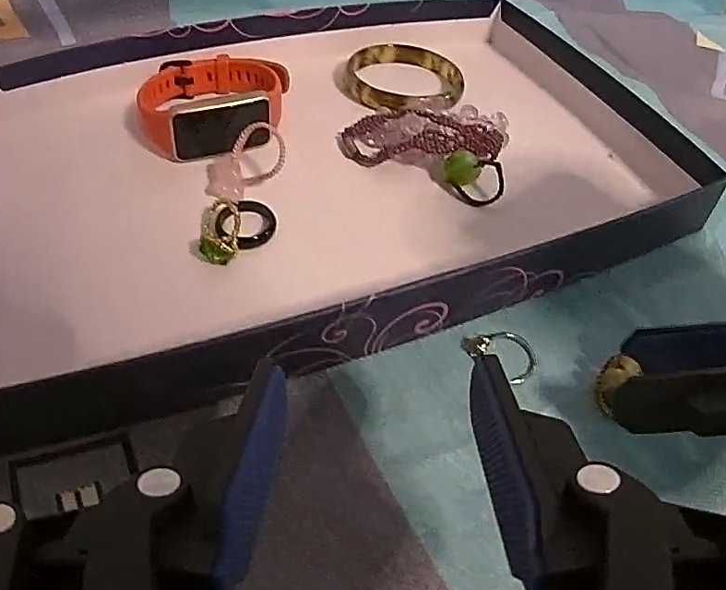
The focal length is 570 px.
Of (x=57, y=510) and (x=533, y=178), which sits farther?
(x=533, y=178)

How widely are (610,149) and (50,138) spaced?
0.273 metres

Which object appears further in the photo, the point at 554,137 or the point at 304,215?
the point at 554,137

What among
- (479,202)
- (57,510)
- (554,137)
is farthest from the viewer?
(554,137)

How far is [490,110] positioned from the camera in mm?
272

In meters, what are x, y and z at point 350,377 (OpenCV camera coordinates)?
(-0.004, 0.025, 0.171)

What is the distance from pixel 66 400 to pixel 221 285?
7.0cm

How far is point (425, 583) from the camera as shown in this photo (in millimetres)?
133

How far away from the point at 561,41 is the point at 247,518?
11.35 inches

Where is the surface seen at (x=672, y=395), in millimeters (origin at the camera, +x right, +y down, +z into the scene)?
(85, 30, 139)

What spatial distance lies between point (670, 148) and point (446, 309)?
5.89 inches

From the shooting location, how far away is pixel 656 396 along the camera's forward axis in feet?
0.465

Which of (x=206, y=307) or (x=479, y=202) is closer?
(x=206, y=307)

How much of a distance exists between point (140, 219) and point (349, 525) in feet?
0.437

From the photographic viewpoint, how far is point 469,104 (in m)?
0.255

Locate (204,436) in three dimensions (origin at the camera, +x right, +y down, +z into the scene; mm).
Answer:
(-28, 25, 96)

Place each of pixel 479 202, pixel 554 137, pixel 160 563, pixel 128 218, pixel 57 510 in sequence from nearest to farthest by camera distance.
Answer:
pixel 160 563 → pixel 57 510 → pixel 128 218 → pixel 479 202 → pixel 554 137

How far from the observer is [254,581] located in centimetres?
12.9

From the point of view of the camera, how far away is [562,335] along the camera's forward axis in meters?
0.187

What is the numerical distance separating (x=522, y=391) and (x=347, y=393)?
0.179 feet

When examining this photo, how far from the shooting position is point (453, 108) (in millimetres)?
269

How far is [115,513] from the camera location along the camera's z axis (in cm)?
7.3

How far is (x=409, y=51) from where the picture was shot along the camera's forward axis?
29.0 cm
